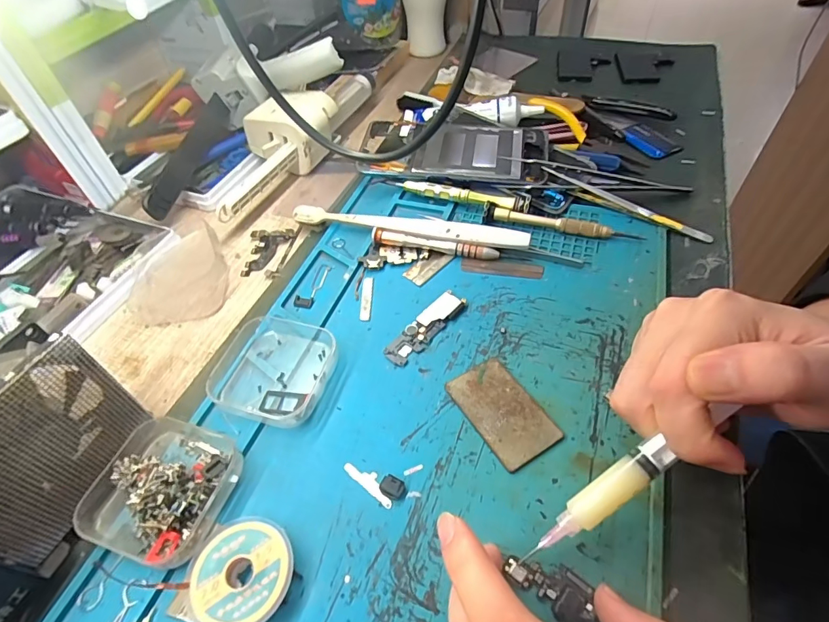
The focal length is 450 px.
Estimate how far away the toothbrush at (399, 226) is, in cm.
34.0
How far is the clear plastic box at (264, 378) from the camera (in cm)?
27.0
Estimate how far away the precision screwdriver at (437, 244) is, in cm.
33.1
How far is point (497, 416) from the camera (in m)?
0.247
